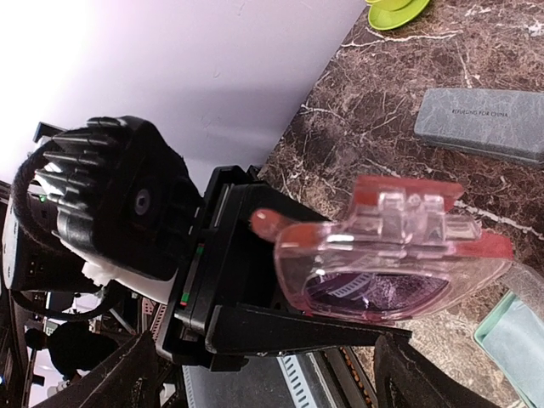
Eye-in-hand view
In your own frame, how far and which ways do you need to move to touch the grey case at (x=488, y=122)? Answer in m. Format: JSON Use signs: + is right and down and forward.
Answer: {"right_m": 0.220, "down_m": -0.065, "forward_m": 0.172}
